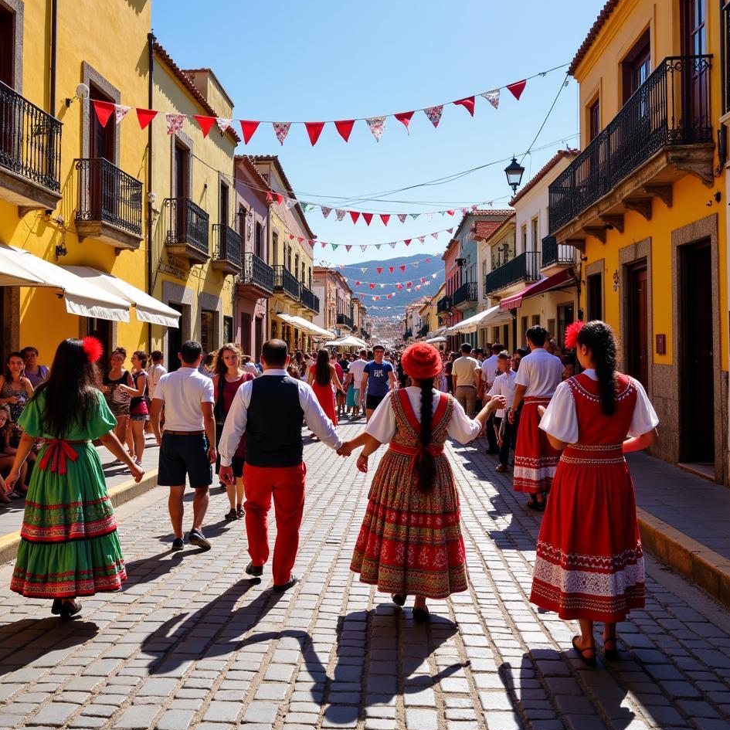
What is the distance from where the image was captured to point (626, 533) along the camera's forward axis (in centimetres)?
415

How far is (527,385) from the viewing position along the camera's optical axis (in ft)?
27.6

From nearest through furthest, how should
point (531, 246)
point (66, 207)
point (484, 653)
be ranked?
point (484, 653) → point (66, 207) → point (531, 246)

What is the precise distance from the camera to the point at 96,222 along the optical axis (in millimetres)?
12684

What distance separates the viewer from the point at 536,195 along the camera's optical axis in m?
26.0

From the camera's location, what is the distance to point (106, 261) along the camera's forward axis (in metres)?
14.1

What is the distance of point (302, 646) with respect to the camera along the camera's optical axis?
4.27 metres

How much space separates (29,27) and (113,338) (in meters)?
5.53

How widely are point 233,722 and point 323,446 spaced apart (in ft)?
37.6

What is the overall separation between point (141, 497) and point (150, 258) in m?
8.48

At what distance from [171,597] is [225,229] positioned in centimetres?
1785

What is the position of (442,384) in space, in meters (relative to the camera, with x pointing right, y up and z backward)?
(1.88, -0.47, -18.83)

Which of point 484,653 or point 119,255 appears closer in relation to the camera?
point 484,653

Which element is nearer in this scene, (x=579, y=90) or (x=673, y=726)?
(x=673, y=726)

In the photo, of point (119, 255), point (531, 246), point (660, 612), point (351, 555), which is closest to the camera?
point (660, 612)

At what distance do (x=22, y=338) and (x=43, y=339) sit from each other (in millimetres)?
704

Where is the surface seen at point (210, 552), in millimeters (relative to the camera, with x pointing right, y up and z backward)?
(-1297, -1576, -6455)

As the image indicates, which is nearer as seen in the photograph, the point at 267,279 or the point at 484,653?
the point at 484,653

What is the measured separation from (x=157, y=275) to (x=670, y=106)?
10981mm

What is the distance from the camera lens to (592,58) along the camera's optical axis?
15.6m

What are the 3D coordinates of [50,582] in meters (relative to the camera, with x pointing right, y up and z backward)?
(-1.87, -1.30, -4.57)

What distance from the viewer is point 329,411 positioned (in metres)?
12.1

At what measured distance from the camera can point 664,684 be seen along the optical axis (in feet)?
12.4
